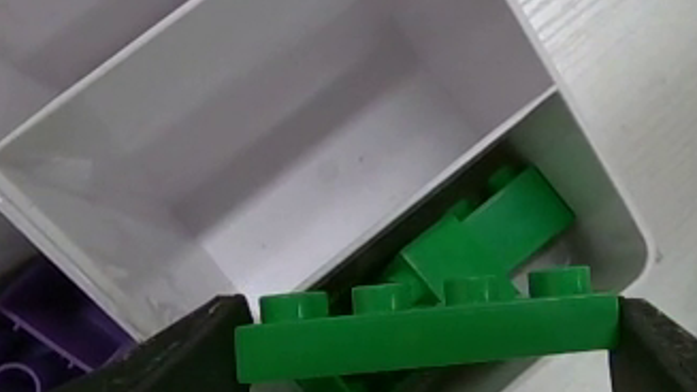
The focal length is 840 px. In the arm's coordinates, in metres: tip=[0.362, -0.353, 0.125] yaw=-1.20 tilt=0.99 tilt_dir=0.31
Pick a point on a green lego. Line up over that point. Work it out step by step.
Green lego: pixel (299, 341)
Going straight down, the gripper lands at: (427, 315)
Gap right in the image ≈ -0.021 m
Gap up in the image ≈ -0.004 m
Image right, in the arm's axes = (cos(yaw), sin(yaw)) = (cos(-1.20), sin(-1.20)) = (0.362, -0.932)
Image up, in the arm's axes = (-sin(yaw), cos(yaw)) = (0.932, 0.362)
Move = gap right × image right + gap up × image up = -0.021 × (0.362, -0.932) + (-0.004) × (0.932, 0.362) = (-0.011, 0.018) m
New position = tip + move = (0.362, -0.353) + (-0.011, 0.018) = (0.351, -0.335) m
Distance to move = √((-0.011)² + 0.018²) = 0.021 m
Already lined up (within 0.02 m)? 0.021 ≥ 0.02, so no
